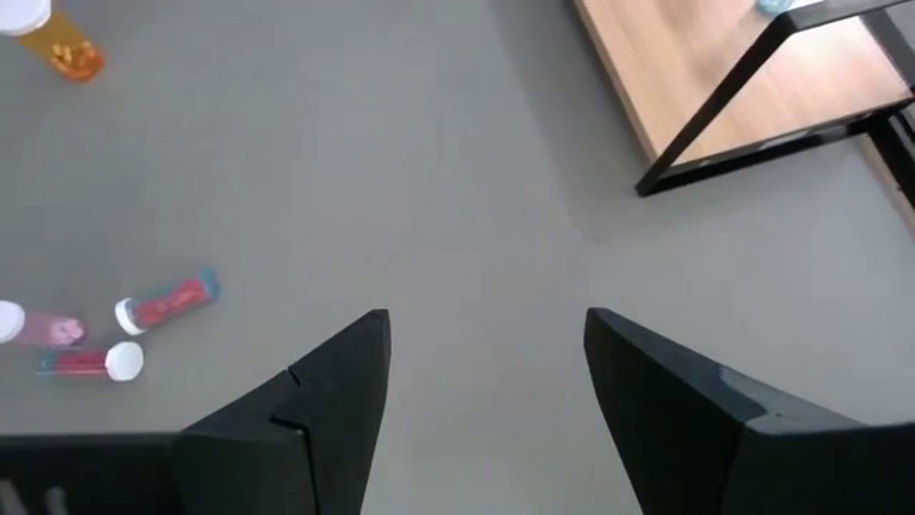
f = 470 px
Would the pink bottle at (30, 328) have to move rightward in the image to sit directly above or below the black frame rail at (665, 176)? Yes.
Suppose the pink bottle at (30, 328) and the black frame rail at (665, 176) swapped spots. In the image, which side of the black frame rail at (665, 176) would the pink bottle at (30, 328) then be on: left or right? Right.
